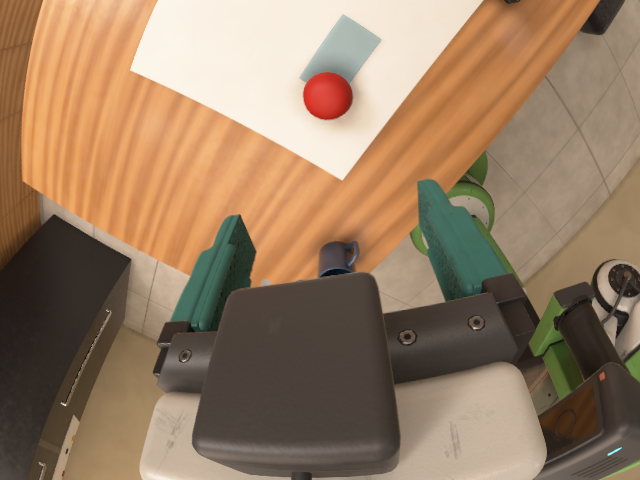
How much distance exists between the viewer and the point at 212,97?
47.8cm

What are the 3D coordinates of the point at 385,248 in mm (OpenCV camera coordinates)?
(158, 20, 696)

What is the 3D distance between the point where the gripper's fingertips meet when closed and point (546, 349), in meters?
0.303

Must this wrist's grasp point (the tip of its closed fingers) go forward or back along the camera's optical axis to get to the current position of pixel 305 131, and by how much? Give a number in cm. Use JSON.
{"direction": "forward", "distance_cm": 36.6}

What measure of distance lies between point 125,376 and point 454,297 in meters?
3.103

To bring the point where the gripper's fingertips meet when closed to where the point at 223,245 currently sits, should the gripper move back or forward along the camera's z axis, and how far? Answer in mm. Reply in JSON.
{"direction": "back", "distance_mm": 24}

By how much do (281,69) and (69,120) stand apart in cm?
52.8

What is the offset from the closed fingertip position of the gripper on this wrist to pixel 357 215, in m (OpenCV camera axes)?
(0.076, -0.042, 0.483)

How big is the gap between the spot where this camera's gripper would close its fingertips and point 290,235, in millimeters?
524

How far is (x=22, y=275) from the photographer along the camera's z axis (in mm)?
1245

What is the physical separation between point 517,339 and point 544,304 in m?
2.475

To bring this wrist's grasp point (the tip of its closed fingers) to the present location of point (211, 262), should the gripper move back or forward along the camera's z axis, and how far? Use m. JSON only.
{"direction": "back", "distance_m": 0.034}

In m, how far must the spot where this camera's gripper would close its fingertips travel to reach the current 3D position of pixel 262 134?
0.430

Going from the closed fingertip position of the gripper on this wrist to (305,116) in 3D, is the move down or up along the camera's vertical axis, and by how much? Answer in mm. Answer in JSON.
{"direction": "up", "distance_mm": 214}

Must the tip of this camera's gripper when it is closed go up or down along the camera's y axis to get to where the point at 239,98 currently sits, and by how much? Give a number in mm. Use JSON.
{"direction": "up", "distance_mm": 247}

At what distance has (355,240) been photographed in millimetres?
645

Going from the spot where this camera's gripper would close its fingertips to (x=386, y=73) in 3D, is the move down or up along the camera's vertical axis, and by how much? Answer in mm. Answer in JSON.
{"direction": "up", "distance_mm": 282}

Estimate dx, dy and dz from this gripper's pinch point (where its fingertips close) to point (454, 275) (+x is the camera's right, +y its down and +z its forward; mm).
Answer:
(44, 25, -56)

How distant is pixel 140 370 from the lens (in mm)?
2318

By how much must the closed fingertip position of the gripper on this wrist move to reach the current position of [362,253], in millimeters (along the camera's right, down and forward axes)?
(97, 44, 549)
